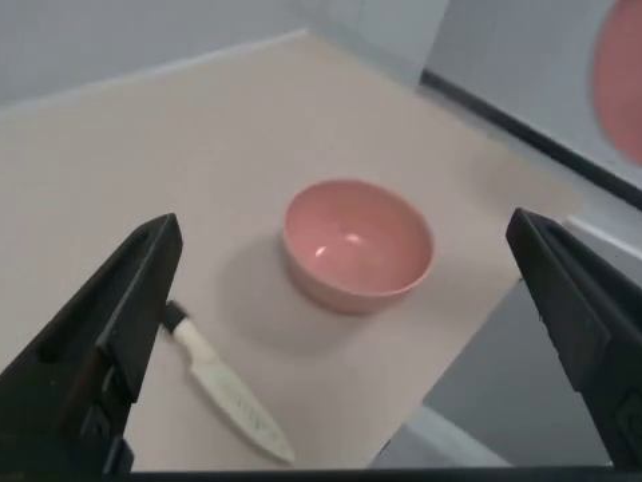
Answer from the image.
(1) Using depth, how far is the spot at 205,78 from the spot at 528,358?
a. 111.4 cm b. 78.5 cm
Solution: b
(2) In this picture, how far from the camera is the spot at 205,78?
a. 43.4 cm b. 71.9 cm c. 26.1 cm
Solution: b
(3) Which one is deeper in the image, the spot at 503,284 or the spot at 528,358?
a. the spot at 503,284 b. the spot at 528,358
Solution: b
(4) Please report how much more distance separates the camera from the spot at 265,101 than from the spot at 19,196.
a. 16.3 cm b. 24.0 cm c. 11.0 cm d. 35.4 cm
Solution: b
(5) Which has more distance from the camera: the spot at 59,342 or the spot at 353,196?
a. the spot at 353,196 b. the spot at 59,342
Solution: a
